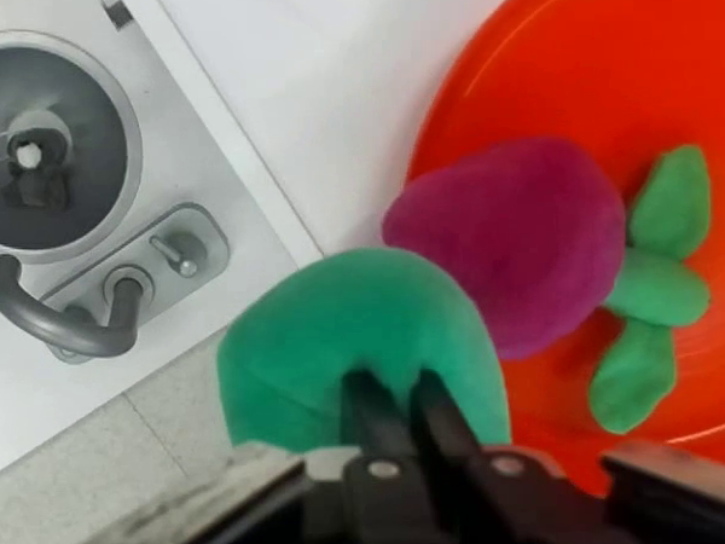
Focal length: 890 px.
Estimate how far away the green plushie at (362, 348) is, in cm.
17.8
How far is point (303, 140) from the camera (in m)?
0.267
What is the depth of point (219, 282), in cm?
66.4
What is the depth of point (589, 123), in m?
0.268
